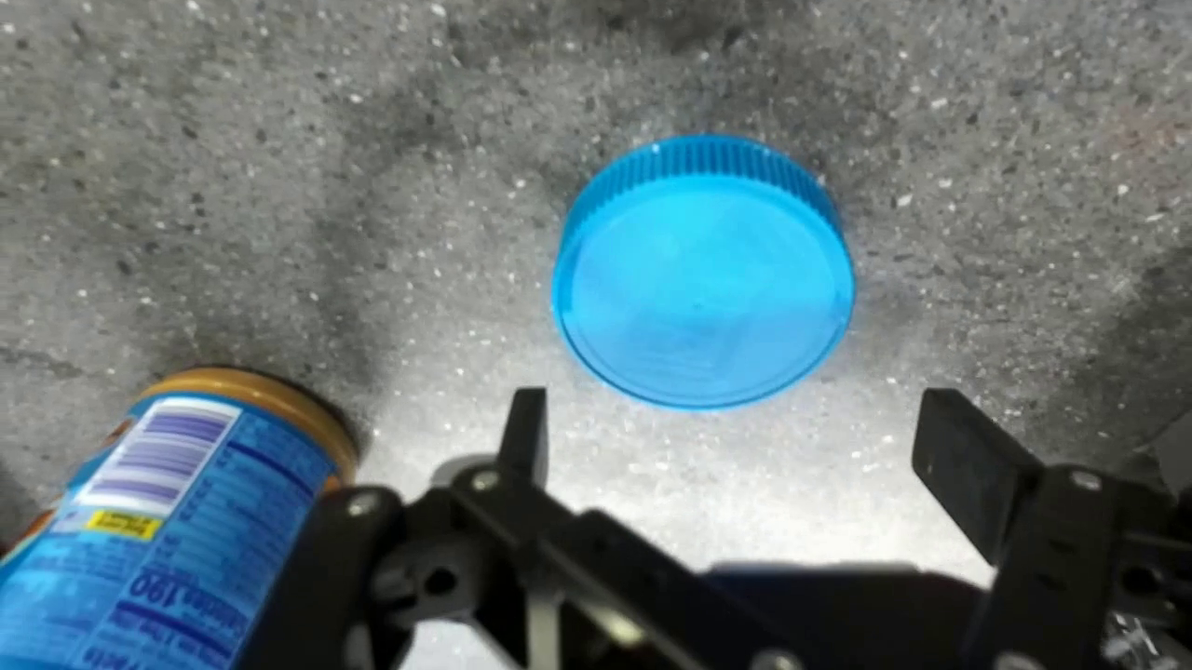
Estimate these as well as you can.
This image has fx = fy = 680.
[request] Suppose the camera were aimed squarely at the jar. Which way, right or left, should it pan to center the blue lid?
[reply] right
[request] A curtain drawn across the picture starting from the left side would cover which first, the jar or the blue lid?
[reply] the jar
[request] Scrolling through this picture from its upper end, which of the jar or the blue lid do you come across first?
[reply] the blue lid
